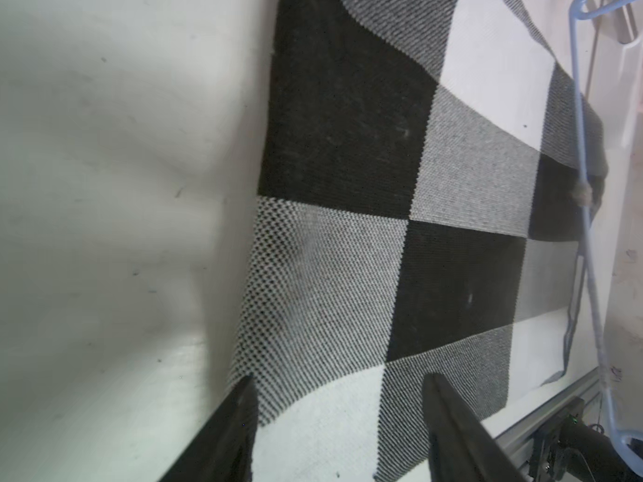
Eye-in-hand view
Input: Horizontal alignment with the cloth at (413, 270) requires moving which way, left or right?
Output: right
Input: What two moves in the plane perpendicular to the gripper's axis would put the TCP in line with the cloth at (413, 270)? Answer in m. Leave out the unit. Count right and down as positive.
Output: (0.039, 0.020)
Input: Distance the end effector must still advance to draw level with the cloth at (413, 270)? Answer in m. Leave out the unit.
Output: 0.082
